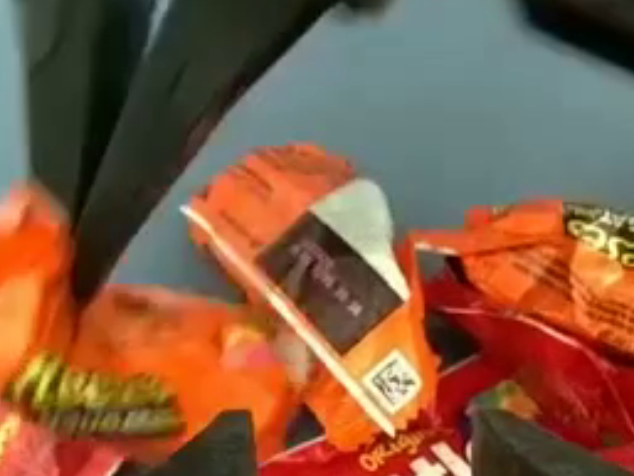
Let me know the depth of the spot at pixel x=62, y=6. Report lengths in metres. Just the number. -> 0.12
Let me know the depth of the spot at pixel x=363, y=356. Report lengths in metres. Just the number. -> 0.14
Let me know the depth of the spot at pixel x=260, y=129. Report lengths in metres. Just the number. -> 0.22
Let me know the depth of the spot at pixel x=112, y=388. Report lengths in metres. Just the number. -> 0.14
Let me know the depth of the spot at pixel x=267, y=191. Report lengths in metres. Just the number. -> 0.17
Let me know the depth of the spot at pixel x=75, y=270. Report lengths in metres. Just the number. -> 0.14
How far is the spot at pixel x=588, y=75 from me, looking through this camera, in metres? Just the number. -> 0.23
